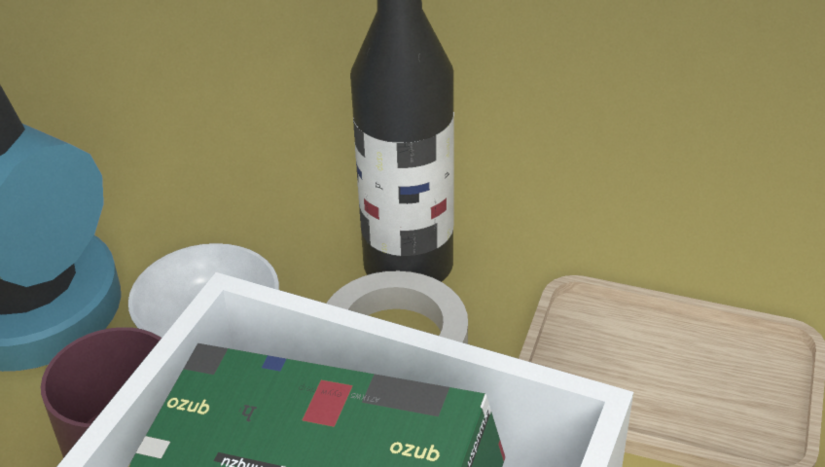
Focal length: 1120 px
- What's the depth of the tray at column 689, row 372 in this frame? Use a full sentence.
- The tray at column 689, row 372 lies at roughly 32.9 in from the camera.
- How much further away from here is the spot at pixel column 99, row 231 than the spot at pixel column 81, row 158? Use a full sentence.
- The extra depth of the spot at pixel column 99, row 231 over the spot at pixel column 81, row 158 is 6.7 in.
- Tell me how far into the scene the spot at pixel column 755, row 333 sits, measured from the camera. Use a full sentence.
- The photo places the spot at pixel column 755, row 333 at a depth of 34.1 in.
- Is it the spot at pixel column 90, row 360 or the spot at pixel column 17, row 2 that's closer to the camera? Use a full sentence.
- Looking at the spot at pixel column 90, row 360 and the spot at pixel column 17, row 2, the camera sits closer to the spot at pixel column 90, row 360.
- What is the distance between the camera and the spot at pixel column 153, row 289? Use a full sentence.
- From the lens, the spot at pixel column 153, row 289 is about 35.3 in away.
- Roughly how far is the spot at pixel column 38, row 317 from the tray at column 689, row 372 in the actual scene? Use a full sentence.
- The direct distance between the spot at pixel column 38, row 317 and the tray at column 689, row 372 works out to 19.4 in.
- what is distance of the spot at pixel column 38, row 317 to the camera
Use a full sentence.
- The estimated depth of the spot at pixel column 38, row 317 from the camera is 33.5 in.
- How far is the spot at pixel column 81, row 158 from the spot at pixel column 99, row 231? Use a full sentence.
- The estimated distance from the spot at pixel column 99, row 231 to the spot at pixel column 81, row 158 is 7.1 in.
